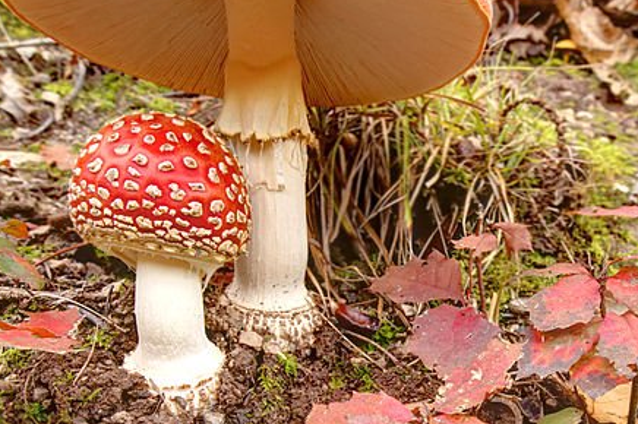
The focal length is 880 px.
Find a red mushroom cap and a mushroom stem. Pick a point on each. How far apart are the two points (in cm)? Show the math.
Red mushroom cap: pixel (160, 190), depth ≈ 26.5 cm
Mushroom stem: pixel (268, 146), depth ≈ 32.2 cm
Offset across the image ≈ 3.4 cm
Depth offset = 32.2 - 26.5 = 5.7 cm
Distance = √(offset across the image² + depth offset²) = √(3.4² + 5.7²) = 6.6 cm
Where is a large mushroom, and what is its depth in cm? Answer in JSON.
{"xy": [239, 0], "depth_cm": 30.3}
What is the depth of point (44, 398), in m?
0.288
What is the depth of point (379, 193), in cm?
39.3
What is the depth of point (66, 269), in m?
0.344
